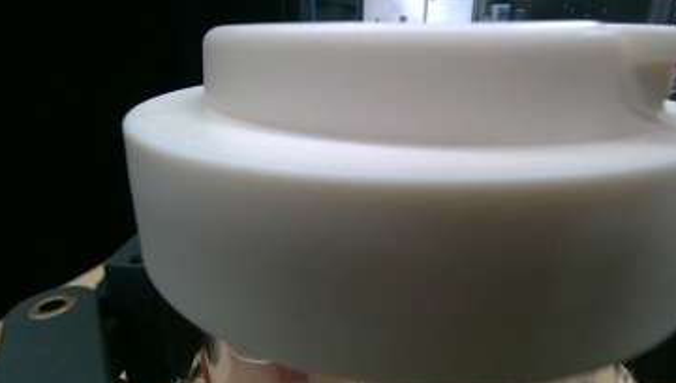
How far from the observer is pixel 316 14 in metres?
1.613

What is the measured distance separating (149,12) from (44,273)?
2.750 feet

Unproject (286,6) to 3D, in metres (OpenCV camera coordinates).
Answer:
(-0.191, -0.685, 1.496)

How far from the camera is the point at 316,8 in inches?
63.14

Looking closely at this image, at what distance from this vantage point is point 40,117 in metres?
1.101

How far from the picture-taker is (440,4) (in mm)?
2979

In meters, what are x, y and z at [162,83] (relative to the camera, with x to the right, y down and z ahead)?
(-0.598, -0.369, 1.406)

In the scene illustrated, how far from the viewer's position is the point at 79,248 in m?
1.243

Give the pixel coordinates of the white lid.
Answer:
[430,207]

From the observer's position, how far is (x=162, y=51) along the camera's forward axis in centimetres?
137.8

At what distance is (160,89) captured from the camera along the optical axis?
1.406 metres

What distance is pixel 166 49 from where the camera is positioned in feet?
4.546
